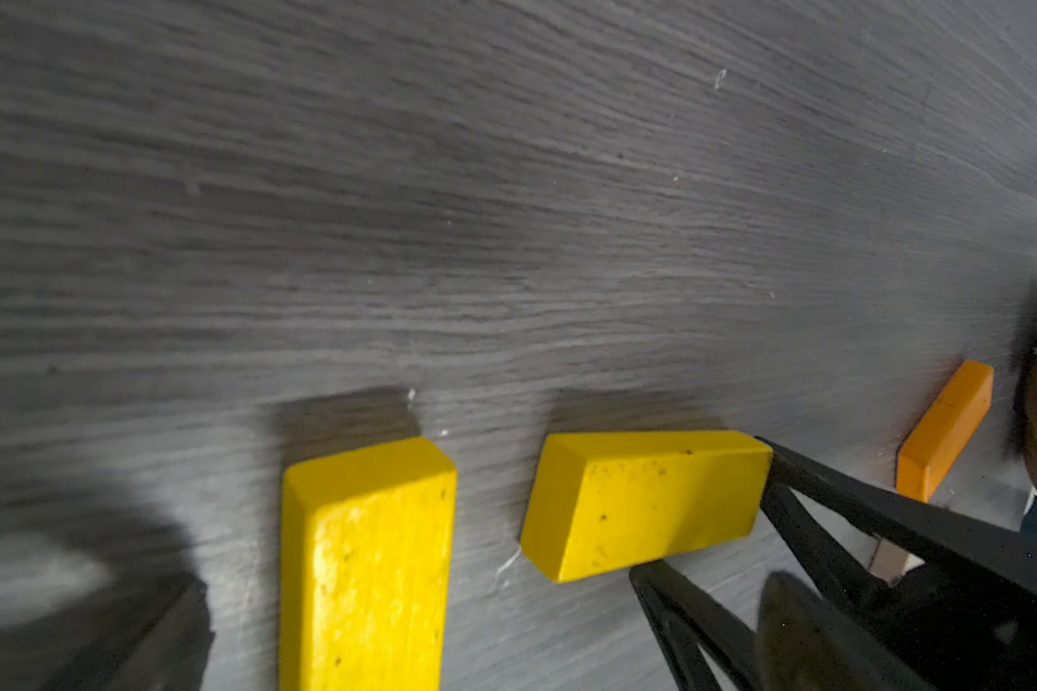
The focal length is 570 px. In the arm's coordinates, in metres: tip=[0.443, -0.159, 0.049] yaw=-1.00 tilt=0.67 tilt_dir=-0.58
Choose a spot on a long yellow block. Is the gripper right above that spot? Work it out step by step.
Long yellow block: pixel (359, 618)
Going straight down, the gripper lands at: (422, 562)
Gap right in the image ≈ -0.013 m
Gap up in the image ≈ -0.005 m
Image right, in the arm's axes = (cos(yaw), sin(yaw)) = (cos(-1.00), sin(-1.00)) = (0.540, -0.841)
Image up, in the arm's axes = (-sin(yaw), cos(yaw)) = (0.841, 0.540)
Move = gap right · image right + gap up · image up = -0.013 · (0.540, -0.841) + (-0.005) · (0.841, 0.540) = (-0.011, 0.008) m
New position = tip + move = (0.443, -0.159) + (-0.011, 0.008) = (0.432, -0.151) m
Length of the move = √((-0.011)² + 0.008²) = 0.014 m
Lined up (within 0.02 m)? 0.014 < 0.02, so yes
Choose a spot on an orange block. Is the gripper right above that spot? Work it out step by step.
Orange block: pixel (942, 429)
Going straight down, the gripper lands at: (422, 562)
Gap right in the image ≈ 0.325 m
Gap up in the image ≈ -0.065 m (measured in the arm's xy plane; from this camera angle, the point appears above the landing spot)
Image right, in the arm's axes = (cos(yaw), sin(yaw)) = (cos(-1.00), sin(-1.00)) = (0.540, -0.841)
Image up, in the arm's axes = (-sin(yaw), cos(yaw)) = (0.841, 0.540)
Move = gap right · image right + gap up · image up = 0.325 · (0.540, -0.841) + (-0.065) · (0.841, 0.540) = (0.121, -0.308) m
New position = tip + move = (0.443, -0.159) + (0.121, -0.308) = (0.564, -0.467) m
Length of the move = √(0.121² + (-0.308)²) = 0.331 m
Lined up (within 0.02 m)? 0.331 ≥ 0.02, so no
